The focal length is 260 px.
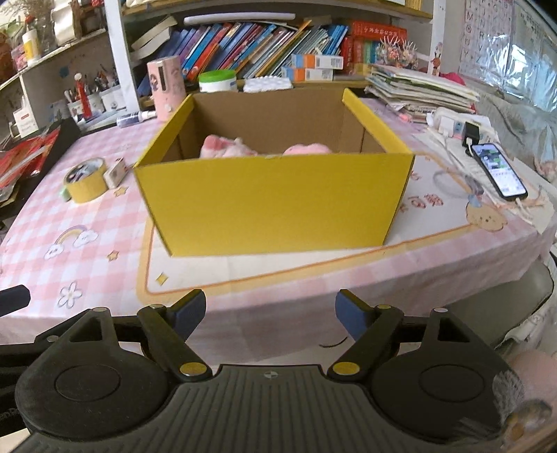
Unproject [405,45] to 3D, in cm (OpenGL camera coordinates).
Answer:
(46.1, 62.5, -61.6)

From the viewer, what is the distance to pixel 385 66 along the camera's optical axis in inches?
22.06

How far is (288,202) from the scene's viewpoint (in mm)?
224

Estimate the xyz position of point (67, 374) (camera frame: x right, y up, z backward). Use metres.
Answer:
(-0.050, -0.035, -0.042)

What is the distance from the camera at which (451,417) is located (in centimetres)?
3.3

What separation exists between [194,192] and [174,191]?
0.058 feet

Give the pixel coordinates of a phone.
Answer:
[497, 170]

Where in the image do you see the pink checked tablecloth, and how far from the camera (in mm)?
(79, 222), 327 mm

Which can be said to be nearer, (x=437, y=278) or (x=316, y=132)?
(x=437, y=278)

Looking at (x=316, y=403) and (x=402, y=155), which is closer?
(x=316, y=403)

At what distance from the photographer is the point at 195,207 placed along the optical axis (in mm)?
224

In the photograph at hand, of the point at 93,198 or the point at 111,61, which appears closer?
the point at 93,198

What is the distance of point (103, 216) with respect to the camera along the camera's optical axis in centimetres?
33.2

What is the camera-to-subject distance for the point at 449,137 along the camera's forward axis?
0.476 m

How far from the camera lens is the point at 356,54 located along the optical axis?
0.684 m

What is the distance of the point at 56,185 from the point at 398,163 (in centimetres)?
61.0

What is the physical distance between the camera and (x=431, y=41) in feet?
1.789

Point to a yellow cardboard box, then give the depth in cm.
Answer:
(271, 201), 22.3 cm

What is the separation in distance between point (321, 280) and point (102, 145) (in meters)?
0.597

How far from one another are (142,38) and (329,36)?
0.553 metres
